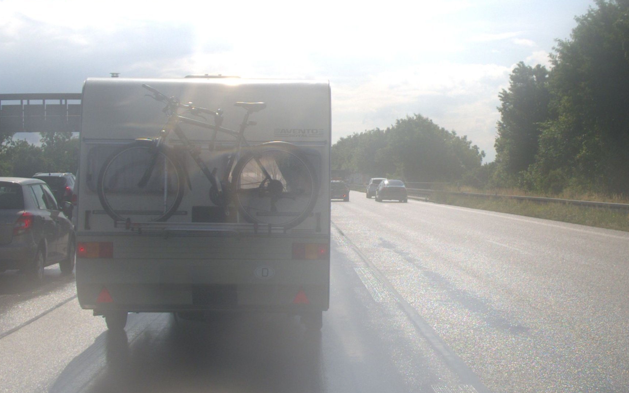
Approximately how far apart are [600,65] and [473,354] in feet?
148

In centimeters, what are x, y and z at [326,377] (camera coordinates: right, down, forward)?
(10, 148, 1027)

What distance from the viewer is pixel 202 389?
8989 millimetres

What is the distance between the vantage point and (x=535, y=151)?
77055 millimetres

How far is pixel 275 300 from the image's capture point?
34.0ft

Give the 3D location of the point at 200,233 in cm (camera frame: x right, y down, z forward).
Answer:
(-90, 29, 982)

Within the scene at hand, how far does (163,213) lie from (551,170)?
186ft

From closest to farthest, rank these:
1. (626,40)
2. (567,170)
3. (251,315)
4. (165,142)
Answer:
(165,142), (251,315), (626,40), (567,170)

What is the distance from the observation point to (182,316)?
35.4 ft

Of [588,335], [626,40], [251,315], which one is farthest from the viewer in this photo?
[626,40]

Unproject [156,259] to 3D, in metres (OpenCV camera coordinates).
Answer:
(-1.30, 0.52, 10.25)

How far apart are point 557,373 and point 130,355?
352 centimetres

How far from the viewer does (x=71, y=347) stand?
10.6 meters

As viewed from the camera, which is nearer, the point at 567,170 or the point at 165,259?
the point at 165,259

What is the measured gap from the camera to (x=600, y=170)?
200 ft

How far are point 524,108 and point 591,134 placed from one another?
14.4 m

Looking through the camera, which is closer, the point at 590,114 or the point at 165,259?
the point at 165,259

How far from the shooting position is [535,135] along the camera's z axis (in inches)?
3054

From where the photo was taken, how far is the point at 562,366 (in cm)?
994

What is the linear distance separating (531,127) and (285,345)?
68861mm

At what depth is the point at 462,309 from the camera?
14750mm

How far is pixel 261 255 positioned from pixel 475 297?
6.33 meters

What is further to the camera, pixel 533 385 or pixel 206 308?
pixel 206 308
